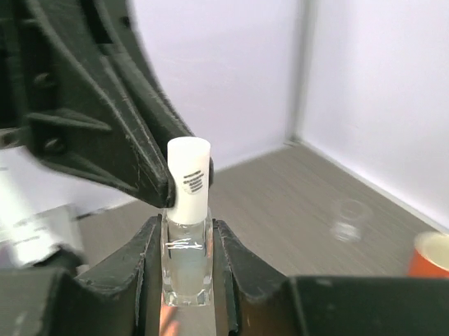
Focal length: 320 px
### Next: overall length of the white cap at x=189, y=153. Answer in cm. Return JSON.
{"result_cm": 3.3}

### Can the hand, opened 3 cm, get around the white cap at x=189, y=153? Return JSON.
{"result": true}

